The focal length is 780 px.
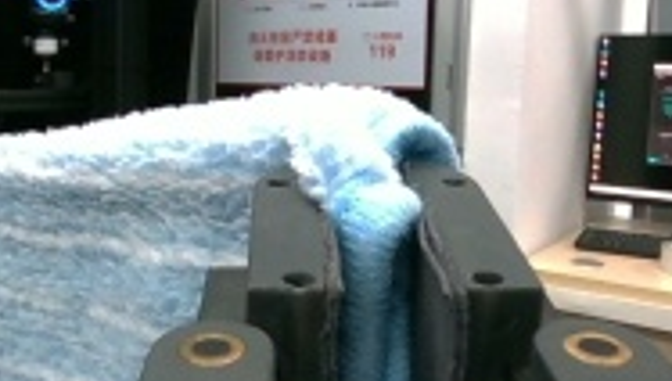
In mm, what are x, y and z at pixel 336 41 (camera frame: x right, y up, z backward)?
(-3, 295, -1539)

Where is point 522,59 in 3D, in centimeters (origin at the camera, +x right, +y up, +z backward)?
(32.0, 22.7, -136.5)

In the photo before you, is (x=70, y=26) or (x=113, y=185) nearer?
(x=113, y=185)

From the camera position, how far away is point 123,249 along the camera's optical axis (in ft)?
0.504

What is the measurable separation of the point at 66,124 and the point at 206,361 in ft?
5.076

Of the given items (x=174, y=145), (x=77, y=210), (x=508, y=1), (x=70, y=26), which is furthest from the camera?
(x=70, y=26)

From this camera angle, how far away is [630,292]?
4.310 feet

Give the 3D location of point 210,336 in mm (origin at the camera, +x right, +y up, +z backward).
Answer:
(-12, -13, -71)

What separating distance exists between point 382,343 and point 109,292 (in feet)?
0.273

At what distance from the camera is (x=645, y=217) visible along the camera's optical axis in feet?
5.965

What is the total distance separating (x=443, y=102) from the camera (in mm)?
1441

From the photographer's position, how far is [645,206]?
6.004 feet

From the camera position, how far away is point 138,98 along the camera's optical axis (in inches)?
59.72

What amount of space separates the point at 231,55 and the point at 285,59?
0.147 m

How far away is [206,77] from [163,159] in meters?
1.613

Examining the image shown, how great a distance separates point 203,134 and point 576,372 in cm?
7.7

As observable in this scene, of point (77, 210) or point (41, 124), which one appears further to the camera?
point (41, 124)

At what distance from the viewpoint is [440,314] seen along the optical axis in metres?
0.081

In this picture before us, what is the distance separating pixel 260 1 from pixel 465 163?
0.558 m

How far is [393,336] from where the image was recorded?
93 mm

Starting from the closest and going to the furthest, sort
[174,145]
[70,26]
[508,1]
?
[174,145] → [508,1] → [70,26]

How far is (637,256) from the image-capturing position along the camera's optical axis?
4.913 ft
